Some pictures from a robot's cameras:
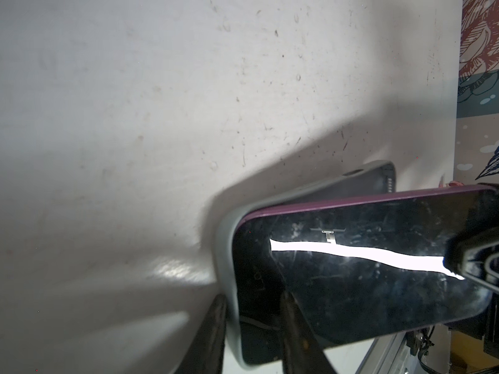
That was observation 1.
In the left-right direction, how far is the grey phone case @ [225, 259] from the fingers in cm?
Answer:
1.0 left
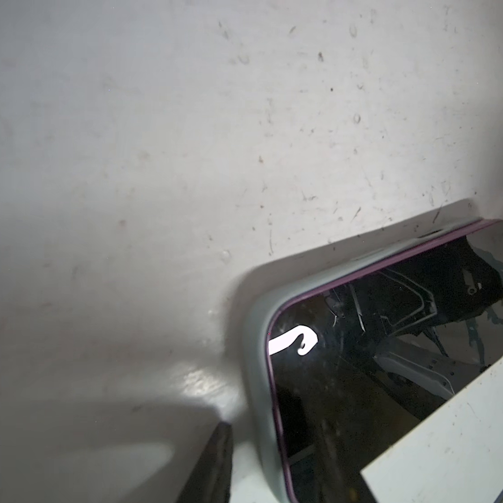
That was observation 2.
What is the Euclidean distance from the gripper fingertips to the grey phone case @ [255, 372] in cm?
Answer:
2.0
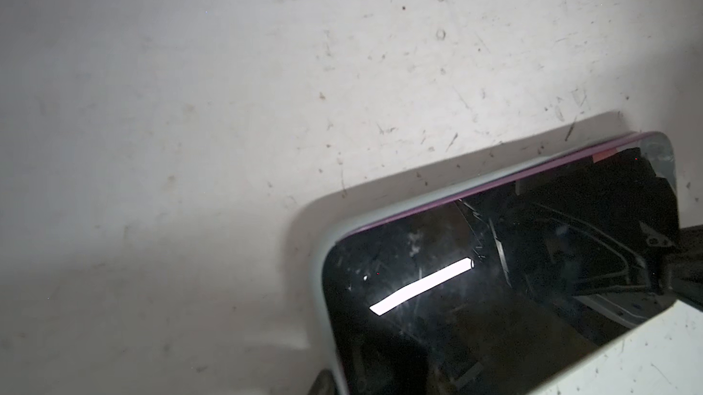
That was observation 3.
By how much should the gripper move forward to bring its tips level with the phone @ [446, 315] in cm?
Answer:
1.1
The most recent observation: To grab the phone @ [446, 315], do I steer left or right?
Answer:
right
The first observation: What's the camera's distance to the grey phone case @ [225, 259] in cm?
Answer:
8.9
